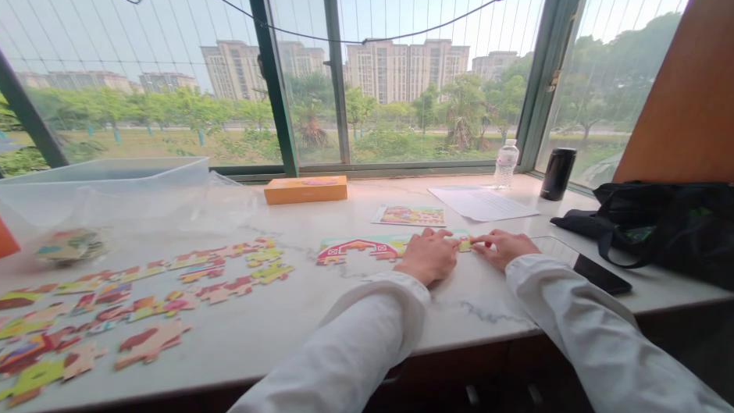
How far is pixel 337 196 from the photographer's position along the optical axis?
766 millimetres

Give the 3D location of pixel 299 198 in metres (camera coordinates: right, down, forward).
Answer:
(-0.187, -0.034, 0.744)

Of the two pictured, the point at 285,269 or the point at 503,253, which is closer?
the point at 503,253

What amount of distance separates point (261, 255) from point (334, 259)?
0.14 m

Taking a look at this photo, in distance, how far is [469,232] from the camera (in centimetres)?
53.8

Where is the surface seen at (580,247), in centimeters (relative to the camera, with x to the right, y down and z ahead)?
(40.8, 10.7, 43.8)

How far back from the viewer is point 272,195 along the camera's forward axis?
735 millimetres

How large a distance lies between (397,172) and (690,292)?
85.7cm

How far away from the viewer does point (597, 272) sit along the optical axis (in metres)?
0.39

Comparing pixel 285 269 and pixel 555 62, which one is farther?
pixel 555 62

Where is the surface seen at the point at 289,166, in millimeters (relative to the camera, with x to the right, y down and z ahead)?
(-273, -194, 912)

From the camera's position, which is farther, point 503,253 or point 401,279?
point 503,253

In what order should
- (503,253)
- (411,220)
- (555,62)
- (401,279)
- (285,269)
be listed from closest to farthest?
(401,279), (503,253), (285,269), (411,220), (555,62)

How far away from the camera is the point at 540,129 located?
0.88m

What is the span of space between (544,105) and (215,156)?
6.01 meters

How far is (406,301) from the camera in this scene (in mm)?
318

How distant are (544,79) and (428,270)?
1.00 meters

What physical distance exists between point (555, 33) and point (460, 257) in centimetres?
102.5

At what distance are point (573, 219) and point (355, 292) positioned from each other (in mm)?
511

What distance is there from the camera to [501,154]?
756 millimetres

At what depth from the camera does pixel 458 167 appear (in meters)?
1.05

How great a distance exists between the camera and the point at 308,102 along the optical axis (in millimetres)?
6709

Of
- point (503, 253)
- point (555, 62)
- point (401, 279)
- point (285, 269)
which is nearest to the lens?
point (401, 279)
